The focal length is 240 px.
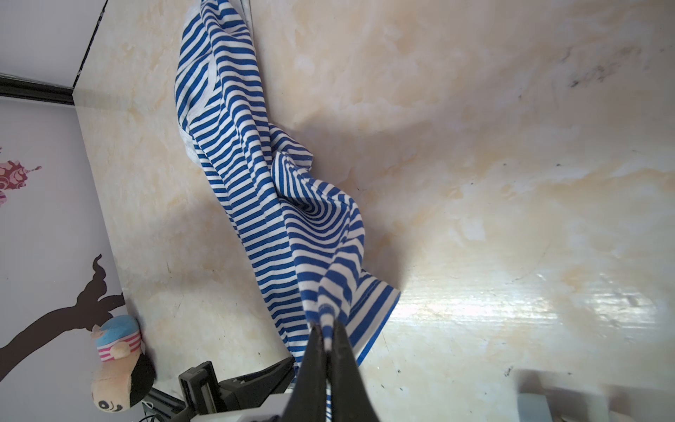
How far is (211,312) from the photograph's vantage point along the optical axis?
1.223 ft

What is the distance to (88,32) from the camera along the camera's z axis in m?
0.496

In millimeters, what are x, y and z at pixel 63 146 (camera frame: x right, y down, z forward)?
(-690, -140, 608)

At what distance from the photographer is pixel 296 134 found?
0.236m

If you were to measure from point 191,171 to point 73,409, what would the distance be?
2.049 ft

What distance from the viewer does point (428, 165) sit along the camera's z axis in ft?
0.573

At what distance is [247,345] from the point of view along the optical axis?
1.089 feet

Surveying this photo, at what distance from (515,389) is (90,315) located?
2.754 ft

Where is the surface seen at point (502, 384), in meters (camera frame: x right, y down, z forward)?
(0.122, 0.118, 0.166)

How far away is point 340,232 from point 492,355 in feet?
0.442

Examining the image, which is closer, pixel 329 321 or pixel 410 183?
pixel 329 321

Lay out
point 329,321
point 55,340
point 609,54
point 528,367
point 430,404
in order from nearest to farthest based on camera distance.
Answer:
point 329,321 < point 609,54 < point 528,367 < point 430,404 < point 55,340

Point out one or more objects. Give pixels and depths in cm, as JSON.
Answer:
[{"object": "worktop", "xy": [512, 205], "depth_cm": 15.0}]

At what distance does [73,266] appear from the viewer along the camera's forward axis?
57.7cm

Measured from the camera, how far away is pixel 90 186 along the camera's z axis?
62.8 cm

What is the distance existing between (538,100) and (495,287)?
0.112 m

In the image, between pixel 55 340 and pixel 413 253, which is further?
pixel 55 340

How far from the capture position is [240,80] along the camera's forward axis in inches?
9.41
